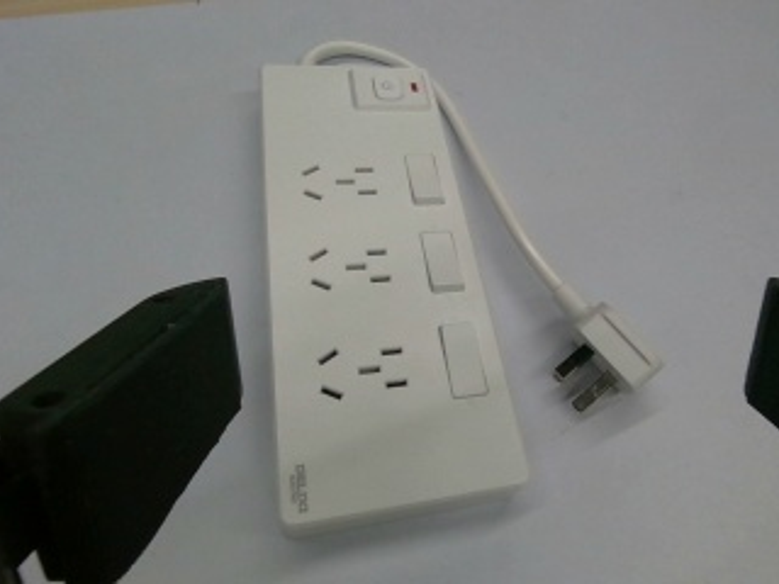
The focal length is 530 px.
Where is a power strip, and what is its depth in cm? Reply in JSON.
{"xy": [385, 329], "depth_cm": 20.0}
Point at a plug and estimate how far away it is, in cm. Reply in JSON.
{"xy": [604, 358], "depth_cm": 20.8}
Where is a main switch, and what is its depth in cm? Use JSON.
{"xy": [390, 91], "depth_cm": 25.9}
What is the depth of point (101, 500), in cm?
6.1
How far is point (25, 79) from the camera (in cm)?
25.2
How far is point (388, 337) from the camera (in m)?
0.200
